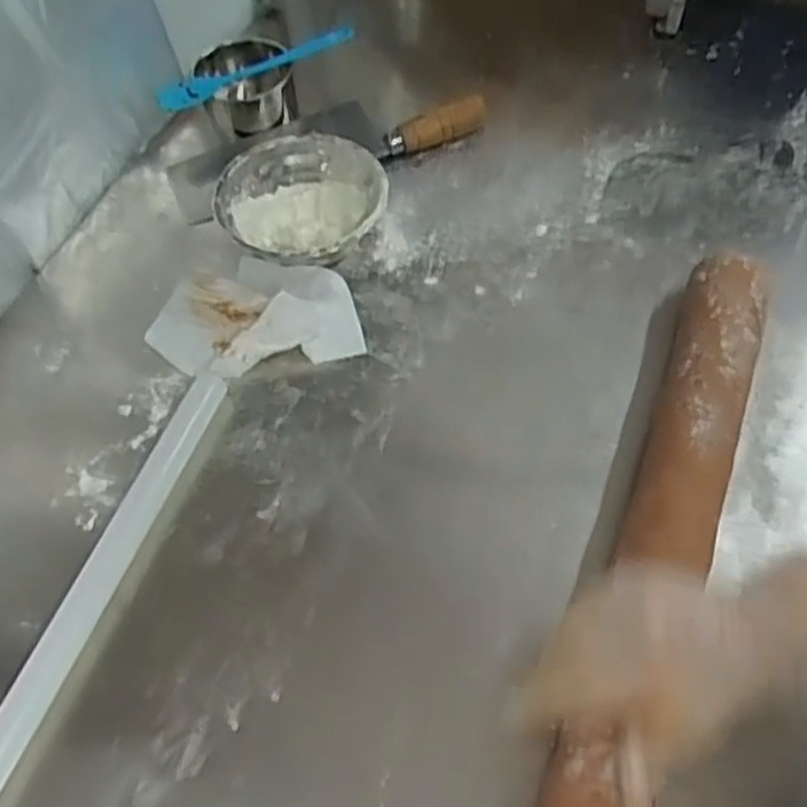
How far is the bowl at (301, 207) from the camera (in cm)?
69.9
